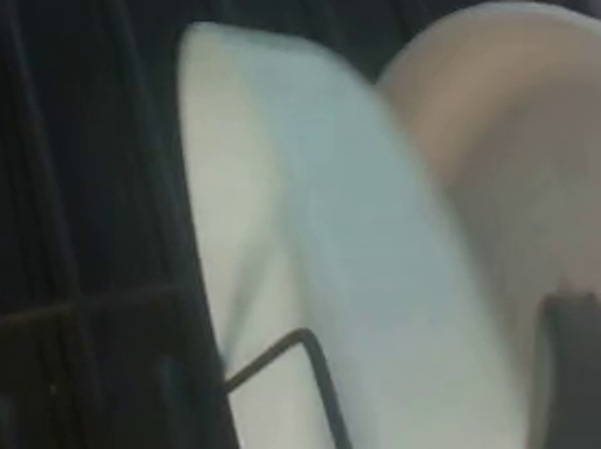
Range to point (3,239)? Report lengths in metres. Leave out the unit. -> 0.341
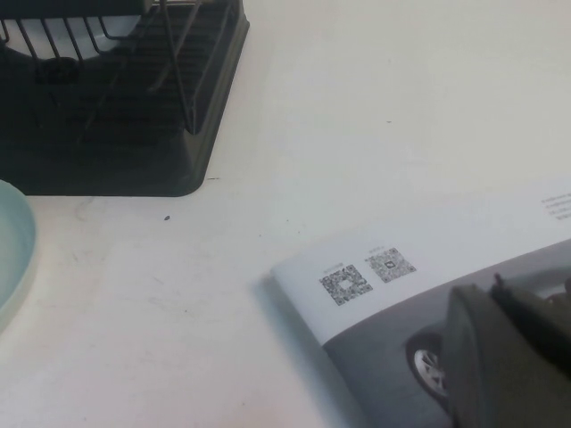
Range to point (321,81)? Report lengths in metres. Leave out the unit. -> 0.471
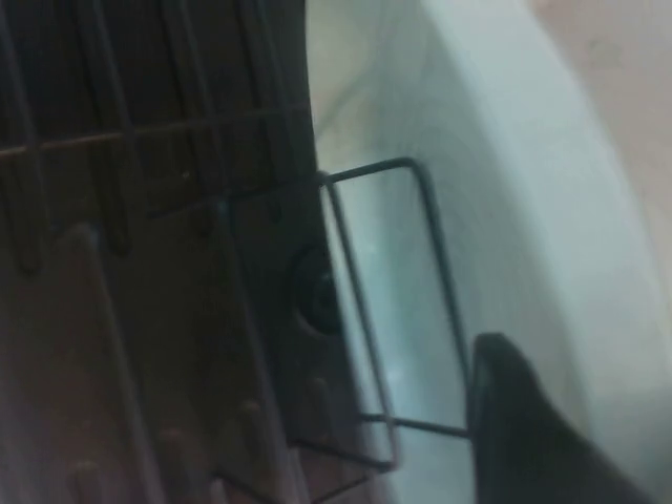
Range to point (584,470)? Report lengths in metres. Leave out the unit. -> 0.071
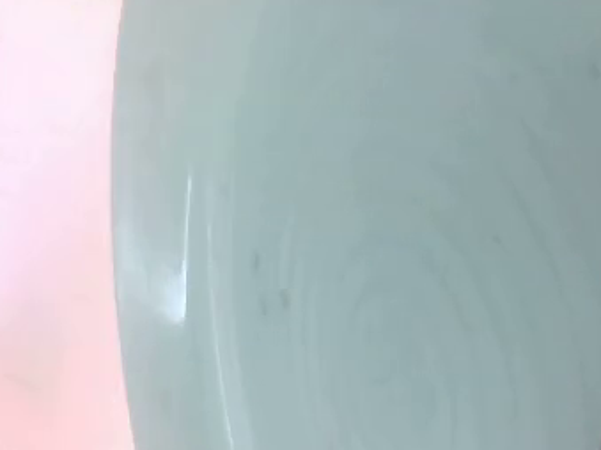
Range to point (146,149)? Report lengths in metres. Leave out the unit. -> 0.251
